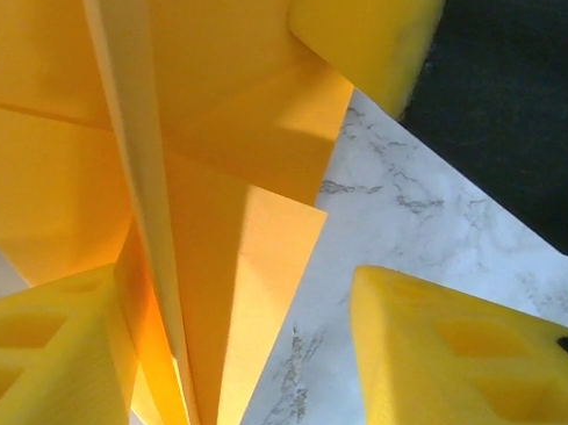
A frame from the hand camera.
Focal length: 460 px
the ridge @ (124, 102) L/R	Left.
